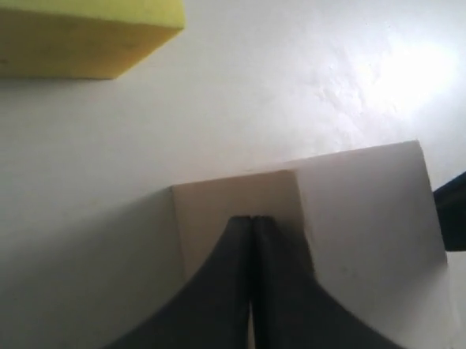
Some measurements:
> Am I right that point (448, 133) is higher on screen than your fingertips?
yes
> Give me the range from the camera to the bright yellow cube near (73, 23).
approximately 0.102 metres
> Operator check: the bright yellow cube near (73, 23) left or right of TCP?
left
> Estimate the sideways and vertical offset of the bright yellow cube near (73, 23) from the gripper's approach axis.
left 0.048 metres, up 0.065 metres
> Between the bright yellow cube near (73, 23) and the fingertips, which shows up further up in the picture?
the bright yellow cube near (73, 23)
